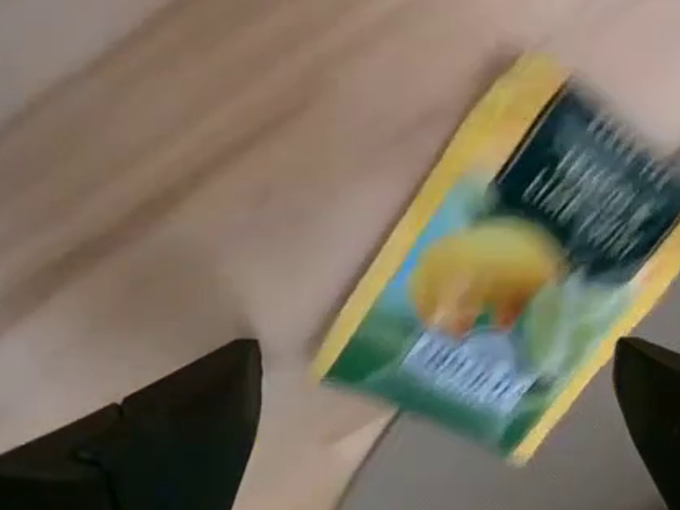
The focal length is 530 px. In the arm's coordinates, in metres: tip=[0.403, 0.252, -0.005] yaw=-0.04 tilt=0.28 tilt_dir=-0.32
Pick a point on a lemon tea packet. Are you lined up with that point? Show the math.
Lemon tea packet: at (556, 224)
Going straight down, the gripper lands at: (443, 364)
Offset right in the image ≈ 0.021 m
Offset up in the image ≈ 0.029 m
Image right, in the arm's axes = (cos(yaw), sin(yaw)) = (cos(-0.04), sin(-0.04)) = (0.999, -0.040)
Image up, in the arm's axes = (-sin(yaw), cos(yaw)) = (0.040, 0.999)
Move = offset right · image right + offset up · image up = 0.021 · (0.999, -0.040) + 0.029 · (0.040, 0.999) = (0.022, 0.028) m
Goal = tip + move = (0.403, 0.252) + (0.022, 0.028) = (0.425, 0.280) m
Distance to move = √(0.022² + 0.028²) = 0.036 m
Lined up (within 0.02 m)? 0.036 ≥ 0.02, so no
